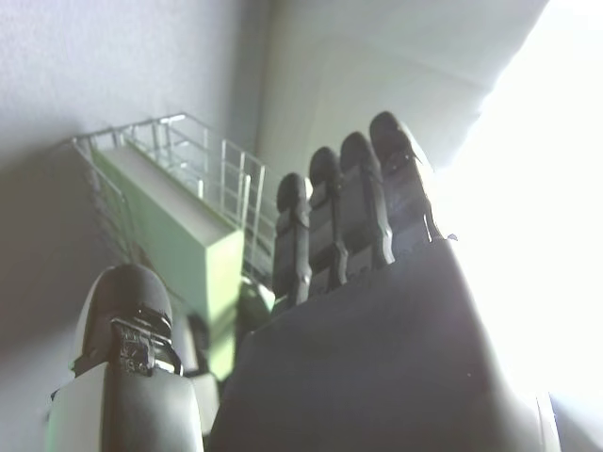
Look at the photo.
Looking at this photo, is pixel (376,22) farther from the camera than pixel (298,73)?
no
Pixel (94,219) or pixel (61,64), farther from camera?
pixel (94,219)
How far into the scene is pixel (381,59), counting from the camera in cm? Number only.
34.5
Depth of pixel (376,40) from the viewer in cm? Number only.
33.9
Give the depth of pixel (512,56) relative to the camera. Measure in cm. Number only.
29.9
